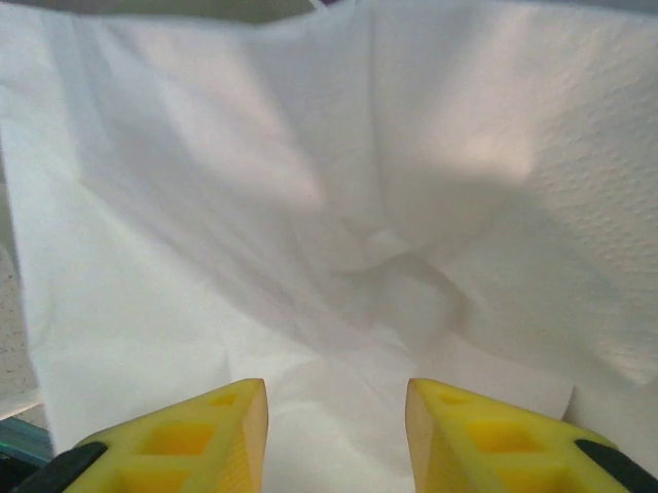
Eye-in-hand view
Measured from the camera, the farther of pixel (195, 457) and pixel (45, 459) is pixel (45, 459).
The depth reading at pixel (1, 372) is 0.41 m.
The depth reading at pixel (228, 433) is 0.07 m.
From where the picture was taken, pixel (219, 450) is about 0.06 m away.
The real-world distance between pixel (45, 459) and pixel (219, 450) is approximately 0.45 m.
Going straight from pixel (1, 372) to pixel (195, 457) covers 0.48 m.
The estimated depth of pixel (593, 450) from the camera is 0.06 m.
